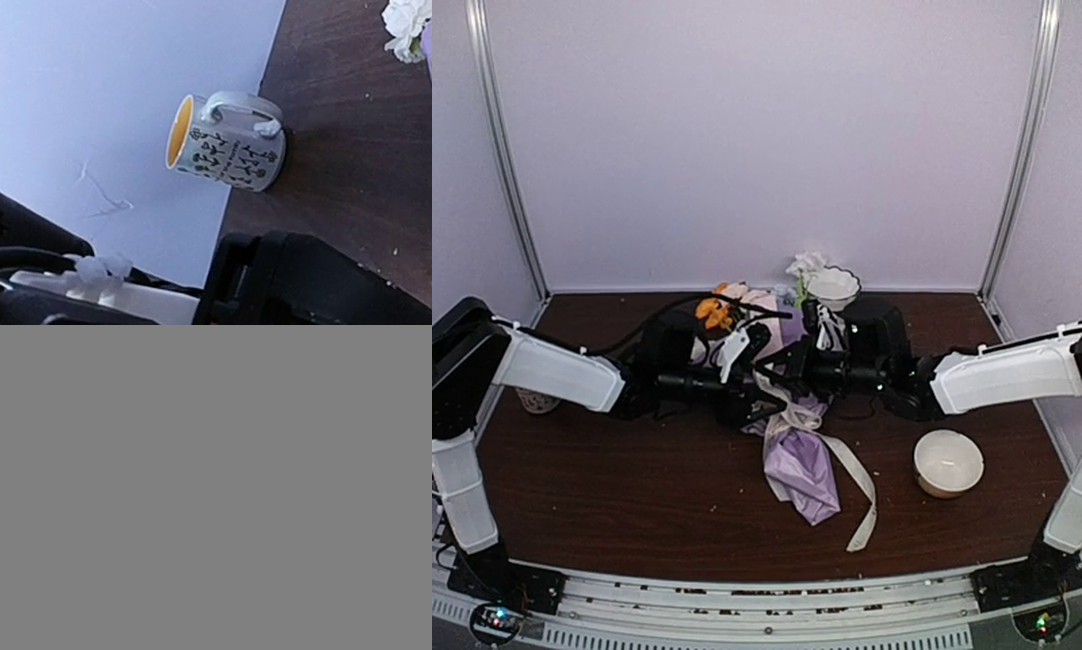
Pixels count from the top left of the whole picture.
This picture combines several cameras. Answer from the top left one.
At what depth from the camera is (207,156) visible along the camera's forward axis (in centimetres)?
48.2

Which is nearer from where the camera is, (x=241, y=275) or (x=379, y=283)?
(x=379, y=283)

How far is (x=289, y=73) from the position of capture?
56.1 cm

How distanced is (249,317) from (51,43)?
0.609m

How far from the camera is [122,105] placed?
2.190 feet

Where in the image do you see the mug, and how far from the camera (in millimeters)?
(229, 150), 485 millimeters

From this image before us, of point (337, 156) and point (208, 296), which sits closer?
point (208, 296)

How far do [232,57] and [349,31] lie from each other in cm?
28.6

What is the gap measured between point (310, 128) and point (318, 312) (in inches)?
14.81

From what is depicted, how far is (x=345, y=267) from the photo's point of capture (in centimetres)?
11.1

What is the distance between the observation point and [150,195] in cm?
69.2

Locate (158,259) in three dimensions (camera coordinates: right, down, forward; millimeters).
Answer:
(-94, 152, 703)

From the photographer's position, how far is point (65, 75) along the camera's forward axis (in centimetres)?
63.8

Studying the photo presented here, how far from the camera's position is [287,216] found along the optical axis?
1.537 feet

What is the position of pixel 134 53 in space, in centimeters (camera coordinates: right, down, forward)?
(-12.6, -16.3, 66.5)

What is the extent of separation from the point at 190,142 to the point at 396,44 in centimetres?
25.2

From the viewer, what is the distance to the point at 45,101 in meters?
0.633

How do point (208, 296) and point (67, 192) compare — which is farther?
point (67, 192)
